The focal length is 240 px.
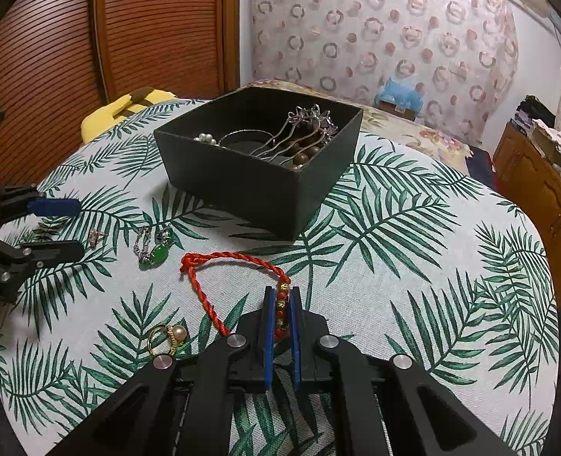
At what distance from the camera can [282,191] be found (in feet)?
0.416

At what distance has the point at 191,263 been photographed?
13.9 centimetres

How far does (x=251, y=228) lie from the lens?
0.164 metres

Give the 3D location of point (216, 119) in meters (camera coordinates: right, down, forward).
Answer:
(-0.062, -0.106, 0.208)

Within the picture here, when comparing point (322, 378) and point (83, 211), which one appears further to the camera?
point (83, 211)

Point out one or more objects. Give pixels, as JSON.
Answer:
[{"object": "red cord bracelet", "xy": [222, 269]}]

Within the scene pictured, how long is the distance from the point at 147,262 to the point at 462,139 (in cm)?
220.4

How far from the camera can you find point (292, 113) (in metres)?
0.218

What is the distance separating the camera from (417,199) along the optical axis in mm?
190

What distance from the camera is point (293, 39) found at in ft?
5.166

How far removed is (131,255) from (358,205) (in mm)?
178

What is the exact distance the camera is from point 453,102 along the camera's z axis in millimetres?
1317

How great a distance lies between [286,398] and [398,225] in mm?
144

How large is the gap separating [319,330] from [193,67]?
50.71 inches

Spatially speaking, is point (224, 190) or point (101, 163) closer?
point (224, 190)

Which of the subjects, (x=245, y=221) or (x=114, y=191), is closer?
(x=245, y=221)

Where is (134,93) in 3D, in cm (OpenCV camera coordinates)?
(-44.9, -42.2, 54.2)

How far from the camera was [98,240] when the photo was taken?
0.154 meters
